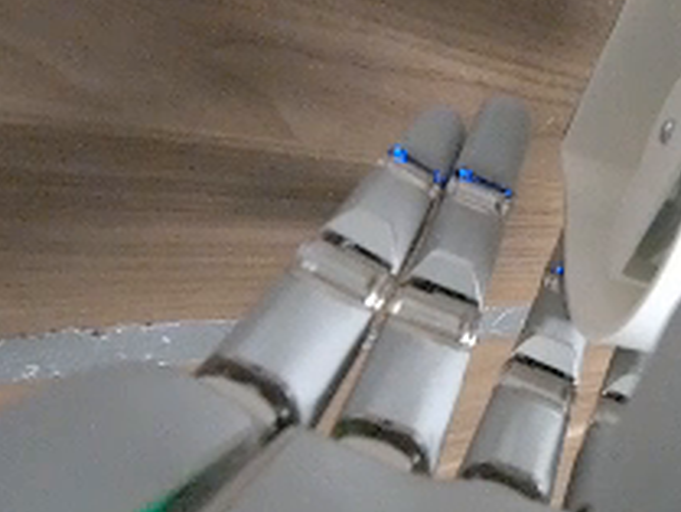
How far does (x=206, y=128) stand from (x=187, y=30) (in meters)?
0.029

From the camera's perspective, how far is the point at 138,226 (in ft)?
0.862

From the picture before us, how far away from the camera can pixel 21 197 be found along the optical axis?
24.2 centimetres

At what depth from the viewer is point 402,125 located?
0.288 meters

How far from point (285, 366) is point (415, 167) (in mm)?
53

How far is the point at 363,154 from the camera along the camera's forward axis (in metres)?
0.287

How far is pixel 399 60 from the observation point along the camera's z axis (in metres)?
0.273

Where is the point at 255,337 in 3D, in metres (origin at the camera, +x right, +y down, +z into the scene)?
(-0.010, 0.011, 0.108)

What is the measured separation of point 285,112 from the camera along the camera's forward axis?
26.4 centimetres

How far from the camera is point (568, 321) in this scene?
0.147 metres

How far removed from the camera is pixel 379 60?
27.0 centimetres

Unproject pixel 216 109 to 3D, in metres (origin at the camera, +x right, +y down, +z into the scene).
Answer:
(-0.035, -0.042, 0.254)

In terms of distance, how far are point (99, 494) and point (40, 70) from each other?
17.5cm

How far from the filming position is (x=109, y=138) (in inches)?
9.60

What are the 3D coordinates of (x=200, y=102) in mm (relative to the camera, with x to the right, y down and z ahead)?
(-39, -43, 251)

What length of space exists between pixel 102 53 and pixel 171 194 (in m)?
0.045
